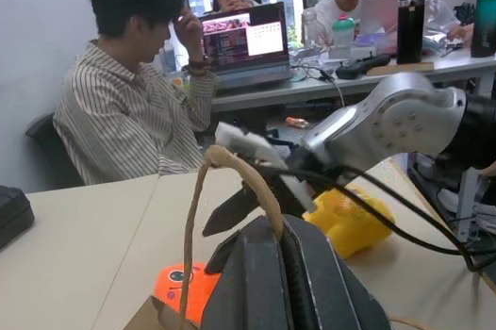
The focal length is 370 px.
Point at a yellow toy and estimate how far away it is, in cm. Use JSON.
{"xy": [352, 230], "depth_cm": 41.3}
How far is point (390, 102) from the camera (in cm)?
32.8
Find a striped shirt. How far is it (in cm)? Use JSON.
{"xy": [125, 123], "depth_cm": 89.3}
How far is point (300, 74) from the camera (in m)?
1.204
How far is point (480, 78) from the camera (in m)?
1.002
